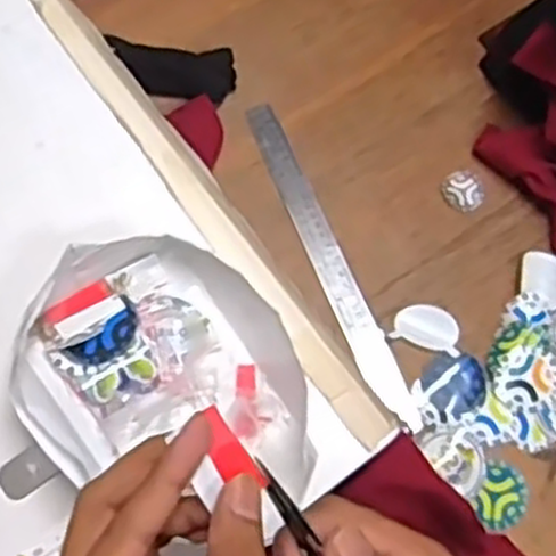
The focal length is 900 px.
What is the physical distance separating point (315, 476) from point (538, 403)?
0.280 meters

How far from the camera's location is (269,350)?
57.0 cm

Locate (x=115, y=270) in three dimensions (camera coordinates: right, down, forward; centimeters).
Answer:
(-10.5, -0.5, 58.0)

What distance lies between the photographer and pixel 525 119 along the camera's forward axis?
848 millimetres

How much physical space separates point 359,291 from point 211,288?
9.19 inches

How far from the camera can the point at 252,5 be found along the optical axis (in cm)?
85.6

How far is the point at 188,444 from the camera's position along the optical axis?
332 millimetres

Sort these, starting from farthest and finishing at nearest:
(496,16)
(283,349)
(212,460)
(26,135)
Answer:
1. (496,16)
2. (26,135)
3. (283,349)
4. (212,460)

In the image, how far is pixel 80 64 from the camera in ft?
2.111

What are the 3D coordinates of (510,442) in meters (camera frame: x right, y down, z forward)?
(0.192, 0.136, 0.755)

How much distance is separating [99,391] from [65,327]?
1.85 inches

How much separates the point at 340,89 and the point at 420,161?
0.338 feet

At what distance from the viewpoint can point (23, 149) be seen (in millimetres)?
619

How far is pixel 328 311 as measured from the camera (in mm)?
784

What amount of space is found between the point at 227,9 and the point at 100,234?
340mm

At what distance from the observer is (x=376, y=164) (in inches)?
32.91

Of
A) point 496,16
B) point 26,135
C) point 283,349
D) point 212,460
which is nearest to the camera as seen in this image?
point 212,460

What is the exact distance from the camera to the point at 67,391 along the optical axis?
562 mm

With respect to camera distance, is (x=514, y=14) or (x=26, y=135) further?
(x=514, y=14)

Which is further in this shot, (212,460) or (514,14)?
(514,14)

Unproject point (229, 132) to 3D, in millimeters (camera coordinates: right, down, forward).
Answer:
(-45, -134, 825)

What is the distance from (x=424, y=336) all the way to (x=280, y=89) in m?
0.265

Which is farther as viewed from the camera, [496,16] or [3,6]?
[496,16]
